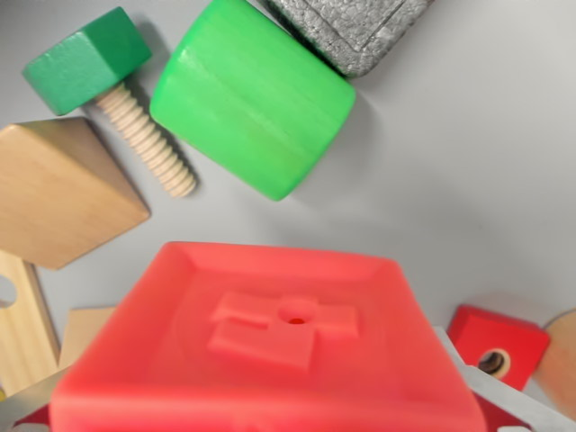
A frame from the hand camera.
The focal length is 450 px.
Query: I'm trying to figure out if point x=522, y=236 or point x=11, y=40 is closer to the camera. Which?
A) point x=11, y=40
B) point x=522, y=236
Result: A)
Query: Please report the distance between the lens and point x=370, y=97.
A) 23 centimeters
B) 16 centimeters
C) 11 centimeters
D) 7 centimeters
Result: B)
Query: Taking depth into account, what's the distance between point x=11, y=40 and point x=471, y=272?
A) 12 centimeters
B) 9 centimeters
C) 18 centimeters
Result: C)
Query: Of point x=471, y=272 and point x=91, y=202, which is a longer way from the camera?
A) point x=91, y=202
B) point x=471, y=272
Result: B)
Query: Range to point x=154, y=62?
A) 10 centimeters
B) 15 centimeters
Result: B)
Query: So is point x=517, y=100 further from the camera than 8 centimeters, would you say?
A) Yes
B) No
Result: A)
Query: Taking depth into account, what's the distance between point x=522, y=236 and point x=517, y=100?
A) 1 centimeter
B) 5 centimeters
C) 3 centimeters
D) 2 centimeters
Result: B)
